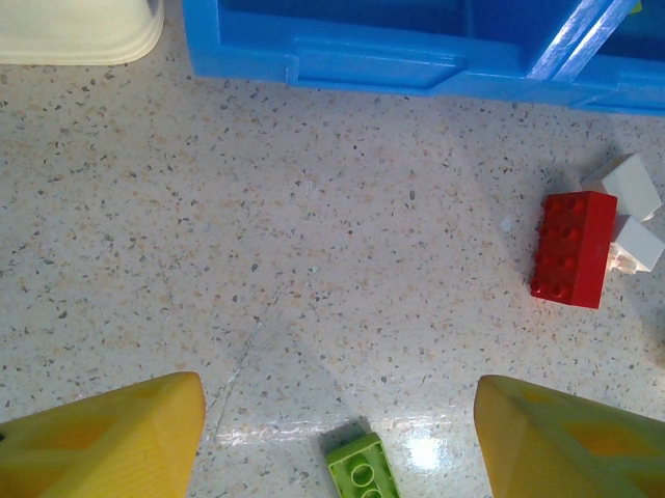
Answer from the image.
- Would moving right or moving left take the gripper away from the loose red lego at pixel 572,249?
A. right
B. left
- B
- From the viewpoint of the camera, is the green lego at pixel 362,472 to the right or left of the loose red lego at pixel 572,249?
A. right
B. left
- B
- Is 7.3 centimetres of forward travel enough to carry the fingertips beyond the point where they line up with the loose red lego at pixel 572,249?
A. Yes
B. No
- B
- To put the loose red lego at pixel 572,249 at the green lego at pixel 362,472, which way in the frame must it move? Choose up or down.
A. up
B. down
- B
